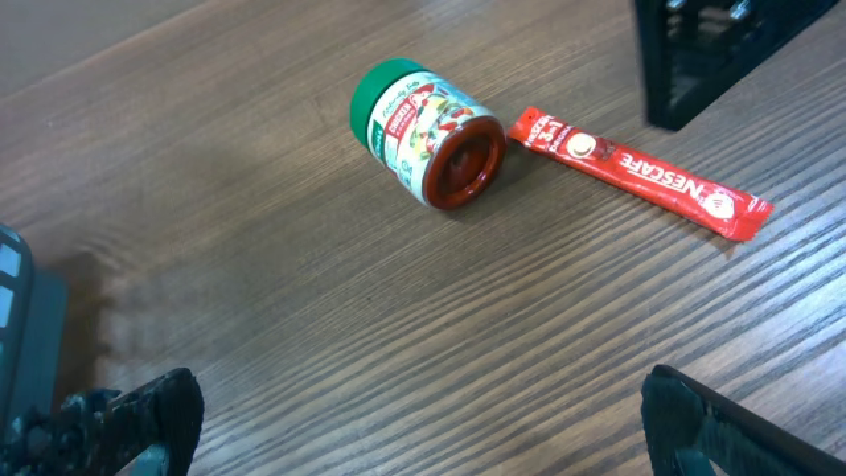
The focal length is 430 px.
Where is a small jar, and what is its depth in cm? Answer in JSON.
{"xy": [430, 132], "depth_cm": 22.9}
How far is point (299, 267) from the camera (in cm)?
27.7
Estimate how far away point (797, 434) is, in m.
0.178
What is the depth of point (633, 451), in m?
0.187
